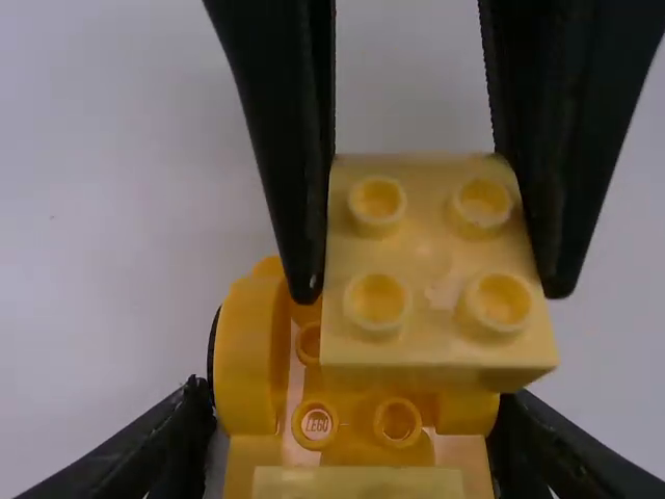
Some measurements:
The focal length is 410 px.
What is the distance between the camera and the spot at (151,420), in cm? Roughly is fine. Digits only.
7

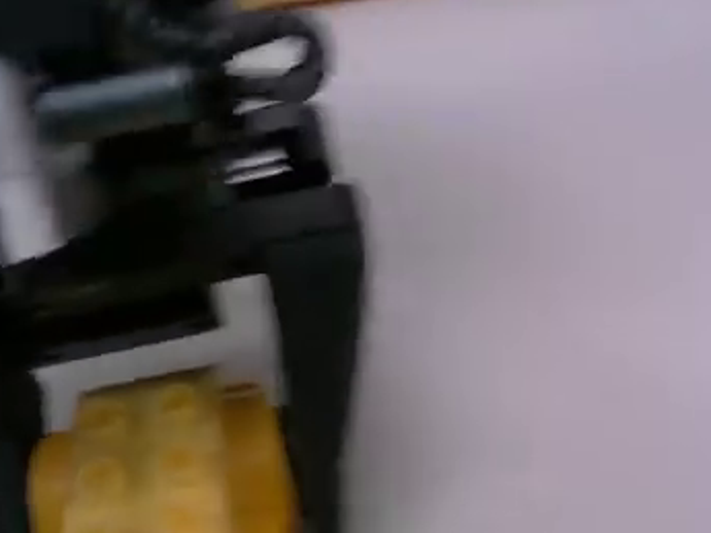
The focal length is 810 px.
What is the distance between the camera and the spot at (231,132), in cm? Roughly is fine. Digits only.
16

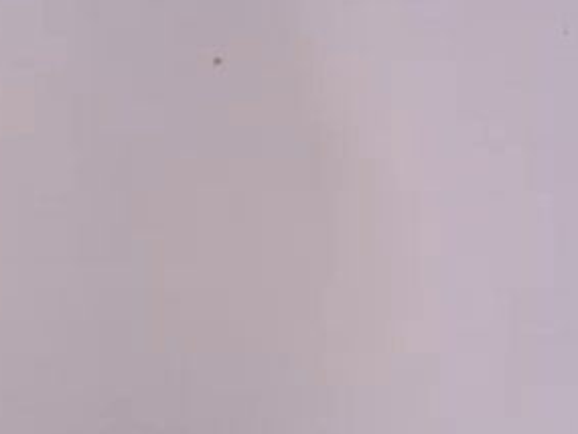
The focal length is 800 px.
What is the distance between the camera and the spot at (177,321), in cm? Roughly is fine. Digits only.
27

